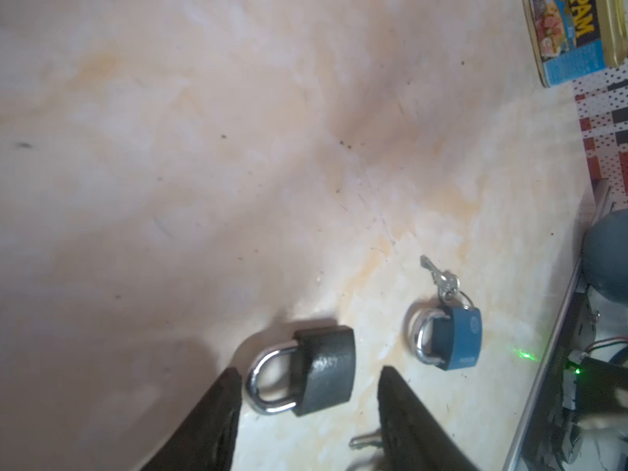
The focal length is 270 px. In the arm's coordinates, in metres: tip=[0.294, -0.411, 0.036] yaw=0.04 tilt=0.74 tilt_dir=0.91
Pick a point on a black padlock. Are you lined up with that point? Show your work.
Black padlock: at (320, 349)
Spot straight below the gripper: (278, 362)
Error right in the picture ≈ 0.013 m
Error up in the picture ≈ 0.007 m
Picture right, in the arm's axes = (cos(yaw), sin(yaw)) = (cos(0.04), sin(0.04)) = (0.999, 0.040)
Picture up, in the arm's axes = (-sin(yaw), cos(yaw)) = (-0.040, 0.999)
Move = error right × picture right + error up × picture up = 0.013 × (0.999, 0.040) + 0.007 × (-0.040, 0.999) = (0.013, 0.008) m
New position = tip + move = (0.294, -0.411) + (0.013, 0.008) = (0.307, -0.403) m
Distance to move = √(0.013² + 0.008²) = 0.015 m
Lined up (within 0.02 m)? 0.015 < 0.02, so yes
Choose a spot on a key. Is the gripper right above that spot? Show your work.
Key: at (446, 280)
Spot straight below the gripper: (278, 362)
Error right in the picture ≈ 0.123 m
Error up in the picture ≈ 0.027 m
Picture right, in the arm's axes = (cos(yaw), sin(yaw)) = (cos(0.04), sin(0.04)) = (0.999, 0.040)
Picture up, in the arm's axes = (-sin(yaw), cos(yaw)) = (-0.040, 0.999)
Move = error right × picture right + error up × picture up = 0.123 × (0.999, 0.040) + 0.027 × (-0.040, 0.999) = (0.122, 0.032) m
New position = tip + move = (0.294, -0.411) + (0.122, 0.032) = (0.416, -0.379) m
Distance to move = √(0.122² + 0.032²) = 0.126 m
Lined up (within 0.02 m)? 0.126 ≥ 0.02, so no
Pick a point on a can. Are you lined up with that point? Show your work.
Can: at (577, 30)
Spot straight below the gripper: (278, 362)
Error right in the picture ≈ 0.270 m
Error up in the picture ≈ 0.228 m
Picture right, in the arm's axes = (cos(yaw), sin(yaw)) = (cos(0.04), sin(0.04)) = (0.999, 0.040)
Picture up, in the arm's axes = (-sin(yaw), cos(yaw)) = (-0.040, 0.999)
Move = error right × picture right + error up × picture up = 0.270 × (0.999, 0.040) + 0.228 × (-0.040, 0.999) = (0.261, 0.239) m
New position = tip + move = (0.294, -0.411) + (0.261, 0.239) = (0.555, -0.172) m
Distance to move = √(0.261² + 0.239²) = 0.354 m
Lined up (within 0.02 m)? 0.354 ≥ 0.02, so no
